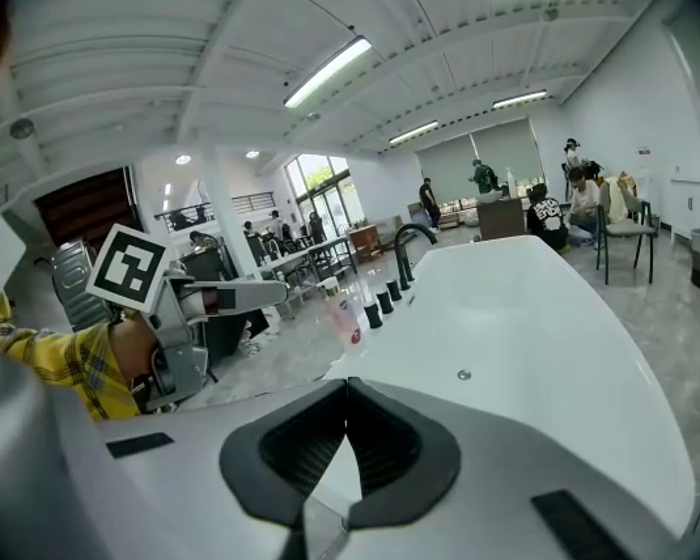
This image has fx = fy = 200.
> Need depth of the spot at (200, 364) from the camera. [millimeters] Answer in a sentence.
The spot at (200, 364) is at a depth of 161 mm.
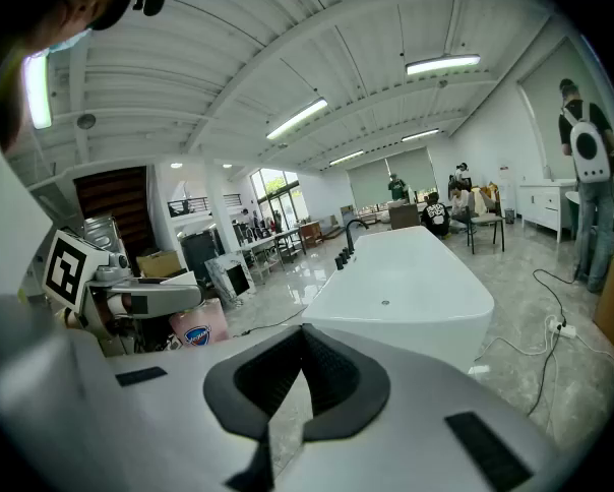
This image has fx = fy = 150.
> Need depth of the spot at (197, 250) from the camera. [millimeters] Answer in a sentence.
The spot at (197, 250) is at a depth of 2304 mm.
